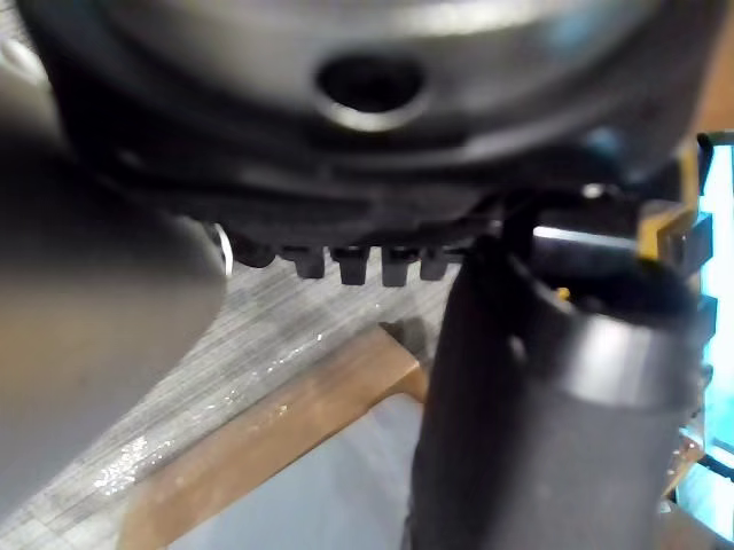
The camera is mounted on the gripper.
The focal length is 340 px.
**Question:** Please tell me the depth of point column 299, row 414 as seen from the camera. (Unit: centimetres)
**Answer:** 59.3

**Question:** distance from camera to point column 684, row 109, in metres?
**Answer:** 0.042

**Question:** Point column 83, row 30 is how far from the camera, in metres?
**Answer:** 0.036

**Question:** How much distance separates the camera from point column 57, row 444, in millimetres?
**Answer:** 72

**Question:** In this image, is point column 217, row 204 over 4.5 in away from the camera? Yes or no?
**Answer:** no

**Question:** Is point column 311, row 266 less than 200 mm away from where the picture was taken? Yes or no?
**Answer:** yes

